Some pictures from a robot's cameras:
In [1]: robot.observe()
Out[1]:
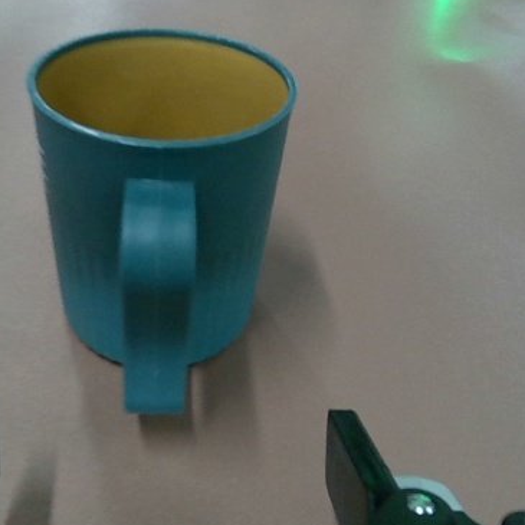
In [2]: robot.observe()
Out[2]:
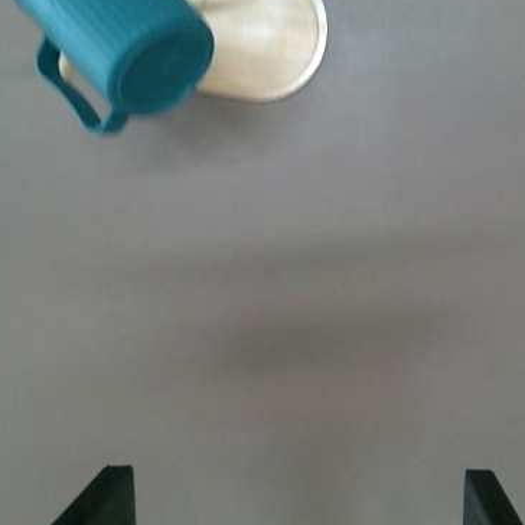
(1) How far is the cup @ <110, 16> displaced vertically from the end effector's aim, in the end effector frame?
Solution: up 19.1 cm
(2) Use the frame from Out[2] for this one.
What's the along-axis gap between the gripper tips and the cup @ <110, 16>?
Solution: 17.0 cm
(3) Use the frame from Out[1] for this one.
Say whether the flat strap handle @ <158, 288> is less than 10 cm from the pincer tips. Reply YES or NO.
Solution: YES
